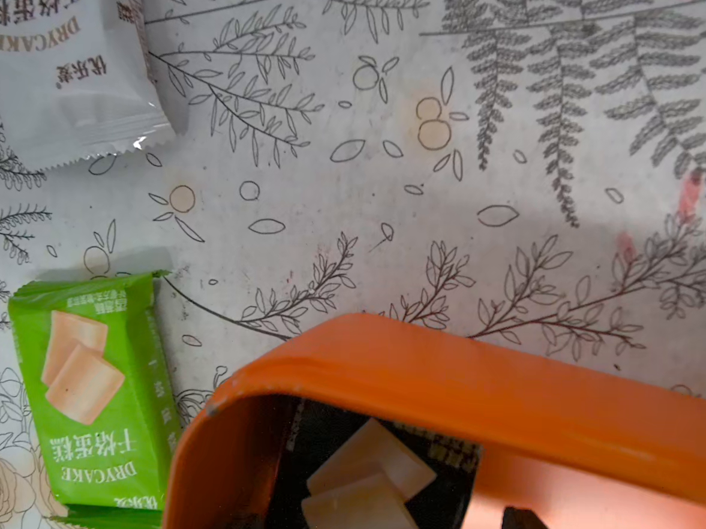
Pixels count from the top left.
The correct sideways move for the gripper to avoid the white packet at [59, 5] is to the right.
Side of the gripper the green packet at [90, 352] is on (as seen in the image): left
Considering only the image's vertical axis, the way the white packet at [59, 5] lies from the green packet at [90, 352] is up.
